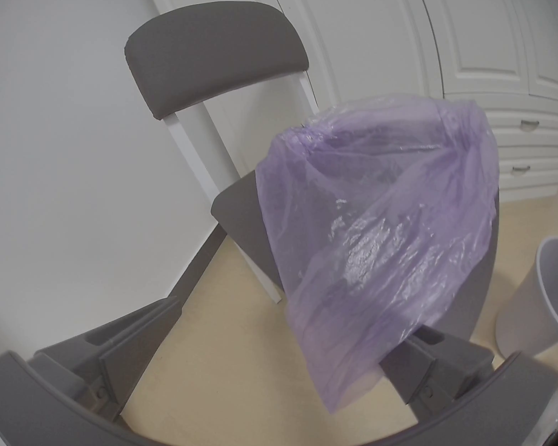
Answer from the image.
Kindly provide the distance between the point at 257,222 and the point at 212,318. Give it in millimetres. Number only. 580
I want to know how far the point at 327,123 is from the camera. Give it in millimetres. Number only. 292
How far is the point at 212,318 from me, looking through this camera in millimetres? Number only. 620
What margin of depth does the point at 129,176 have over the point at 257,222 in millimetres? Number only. 308
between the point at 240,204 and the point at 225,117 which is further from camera point at 225,117
